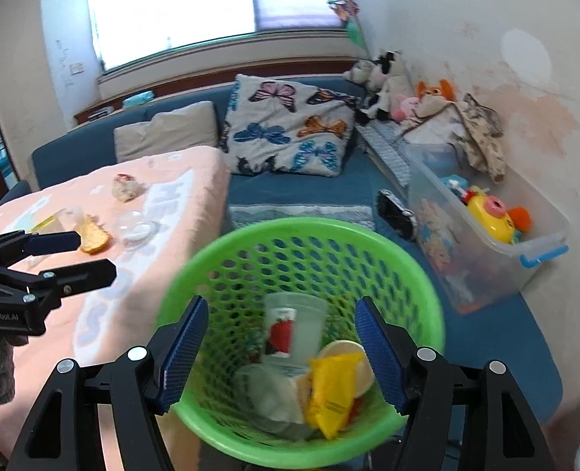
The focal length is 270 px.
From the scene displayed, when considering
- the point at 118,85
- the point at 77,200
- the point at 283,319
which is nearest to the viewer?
the point at 283,319

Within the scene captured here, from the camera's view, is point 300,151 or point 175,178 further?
point 300,151

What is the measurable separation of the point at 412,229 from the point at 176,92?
148.5cm

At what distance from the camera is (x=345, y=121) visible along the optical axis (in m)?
1.129

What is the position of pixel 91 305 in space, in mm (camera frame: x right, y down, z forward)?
(-248, 89, 257)

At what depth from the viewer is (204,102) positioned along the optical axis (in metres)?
1.138

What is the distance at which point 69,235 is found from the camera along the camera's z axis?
0.589ft

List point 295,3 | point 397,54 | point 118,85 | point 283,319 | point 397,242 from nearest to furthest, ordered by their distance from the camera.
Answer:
1. point 283,319
2. point 397,242
3. point 397,54
4. point 295,3
5. point 118,85

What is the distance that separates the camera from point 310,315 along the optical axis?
32.2 cm

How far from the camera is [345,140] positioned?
1.147 m

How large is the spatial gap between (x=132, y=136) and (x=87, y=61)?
118.2 cm

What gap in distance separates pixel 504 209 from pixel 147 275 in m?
0.624

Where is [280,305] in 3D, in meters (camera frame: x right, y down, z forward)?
(-0.012, 0.087, 0.328)

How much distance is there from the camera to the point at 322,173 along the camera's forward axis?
1.051m

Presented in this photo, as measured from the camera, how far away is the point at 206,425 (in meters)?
0.150

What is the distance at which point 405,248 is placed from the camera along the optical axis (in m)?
0.702

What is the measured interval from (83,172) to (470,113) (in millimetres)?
1931

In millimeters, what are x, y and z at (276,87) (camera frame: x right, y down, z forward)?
(-57, -668, 1074)

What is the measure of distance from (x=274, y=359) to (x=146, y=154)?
1227 millimetres

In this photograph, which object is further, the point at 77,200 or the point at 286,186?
the point at 286,186

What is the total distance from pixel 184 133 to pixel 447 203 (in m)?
1.133

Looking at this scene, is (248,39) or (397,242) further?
(248,39)

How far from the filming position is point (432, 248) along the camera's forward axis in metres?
0.610
